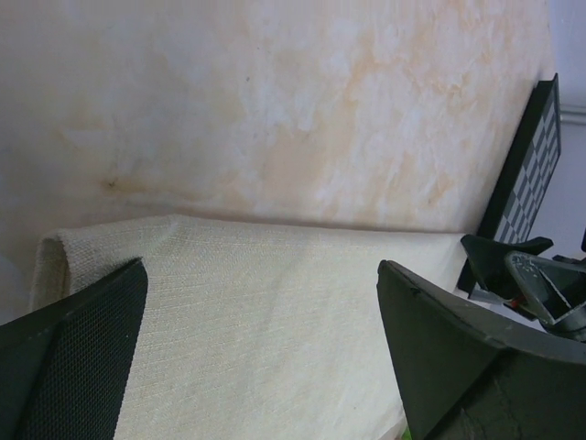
The scene depth at pixel x=540, y=300 is 16.6 inches.
The 3D distance between pixel x=379, y=225 and pixel x=540, y=300 comes to 9.2 inches.
Of the pair pixel x=394, y=349 and pixel x=379, y=225, the one farther out is pixel x=379, y=225.
A string stretched from pixel x=574, y=287 to pixel x=23, y=158 would measure 19.3 inches.
The scene depth at pixel x=574, y=287 is 16.7 inches.
Measured from the camera, pixel x=124, y=44 is 4.7 inches away.
Out of pixel x=569, y=30 and pixel x=23, y=158, closest to the camera is pixel x=23, y=158.
